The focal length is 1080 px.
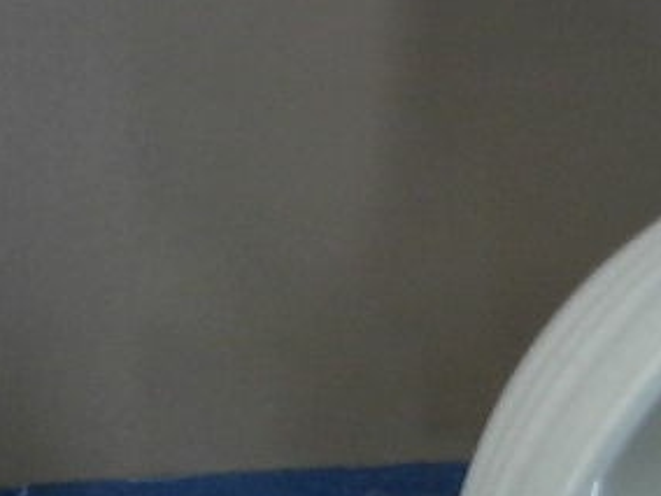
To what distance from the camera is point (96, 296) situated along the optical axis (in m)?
0.176

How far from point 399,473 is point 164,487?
1.63 inches

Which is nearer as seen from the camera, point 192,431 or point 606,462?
point 606,462

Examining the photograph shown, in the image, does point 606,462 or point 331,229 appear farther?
point 331,229

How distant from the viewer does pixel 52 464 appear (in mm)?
181

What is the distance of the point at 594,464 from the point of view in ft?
0.382

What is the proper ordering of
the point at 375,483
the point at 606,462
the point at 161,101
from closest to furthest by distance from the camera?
the point at 606,462 < the point at 161,101 < the point at 375,483

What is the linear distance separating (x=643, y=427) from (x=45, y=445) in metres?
0.102

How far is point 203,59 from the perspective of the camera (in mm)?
171

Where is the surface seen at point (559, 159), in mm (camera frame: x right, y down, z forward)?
(40, -15, 186)

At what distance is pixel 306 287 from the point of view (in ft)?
0.598

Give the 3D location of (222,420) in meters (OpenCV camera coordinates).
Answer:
(-0.018, 0.029, 0.185)

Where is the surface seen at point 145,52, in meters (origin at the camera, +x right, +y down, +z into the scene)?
(-0.029, -0.030, 0.169)

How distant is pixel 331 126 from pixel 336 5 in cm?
1.9

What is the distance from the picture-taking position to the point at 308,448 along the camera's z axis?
189mm

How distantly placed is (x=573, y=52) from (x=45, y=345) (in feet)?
0.329

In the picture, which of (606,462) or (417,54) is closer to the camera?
(606,462)

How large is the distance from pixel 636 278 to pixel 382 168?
5.7 cm

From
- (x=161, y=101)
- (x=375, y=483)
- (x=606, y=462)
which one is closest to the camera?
(x=606, y=462)

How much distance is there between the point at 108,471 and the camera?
18.3 centimetres

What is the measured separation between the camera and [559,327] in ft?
0.468

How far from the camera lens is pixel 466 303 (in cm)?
18.9

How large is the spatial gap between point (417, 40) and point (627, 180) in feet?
0.150
